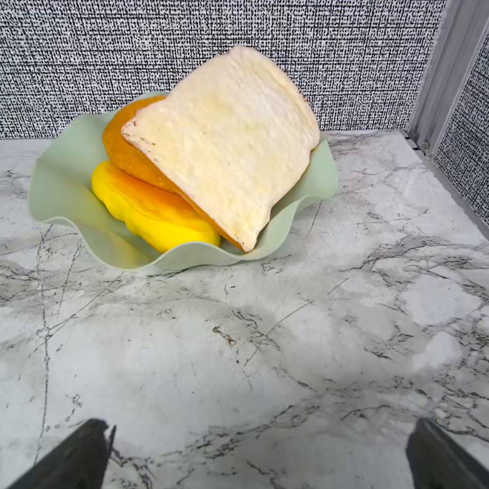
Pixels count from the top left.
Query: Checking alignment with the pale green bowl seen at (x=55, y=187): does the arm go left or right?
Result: Left.
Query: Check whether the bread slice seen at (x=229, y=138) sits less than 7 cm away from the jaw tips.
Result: No.
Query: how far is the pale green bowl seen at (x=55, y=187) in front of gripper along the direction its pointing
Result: 15.5 cm.
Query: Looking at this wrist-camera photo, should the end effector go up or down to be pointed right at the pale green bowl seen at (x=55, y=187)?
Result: Up.
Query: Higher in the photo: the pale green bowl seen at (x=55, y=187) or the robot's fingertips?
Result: The pale green bowl seen at (x=55, y=187).
